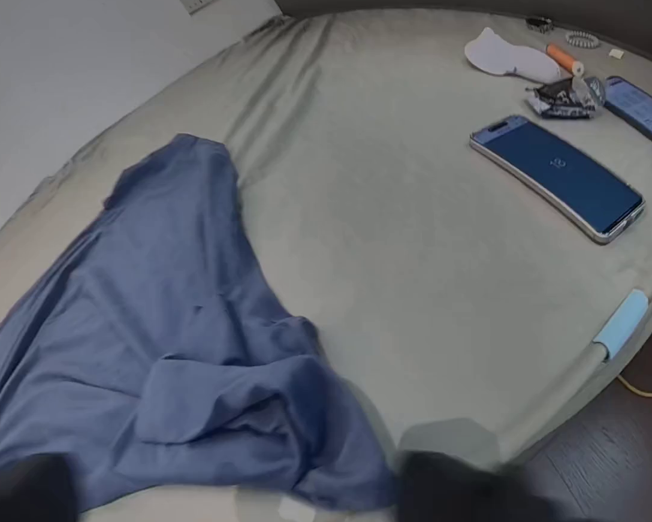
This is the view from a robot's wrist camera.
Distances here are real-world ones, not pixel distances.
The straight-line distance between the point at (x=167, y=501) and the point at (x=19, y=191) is 156.9 centimetres.
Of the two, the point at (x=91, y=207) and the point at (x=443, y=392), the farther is the point at (x=91, y=207).
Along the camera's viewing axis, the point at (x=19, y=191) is 104.1 centimetres out.
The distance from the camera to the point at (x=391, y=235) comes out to 26.0 centimetres.
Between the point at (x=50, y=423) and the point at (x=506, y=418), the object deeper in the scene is the point at (x=50, y=423).
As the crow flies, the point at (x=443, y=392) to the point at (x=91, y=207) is 69.3 centimetres.
